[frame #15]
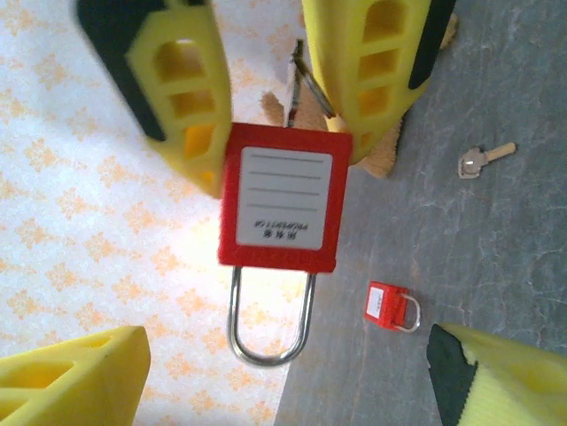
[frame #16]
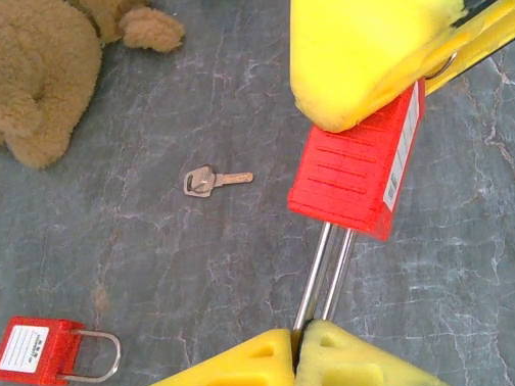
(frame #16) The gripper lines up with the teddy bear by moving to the left.
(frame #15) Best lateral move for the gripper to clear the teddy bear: left.
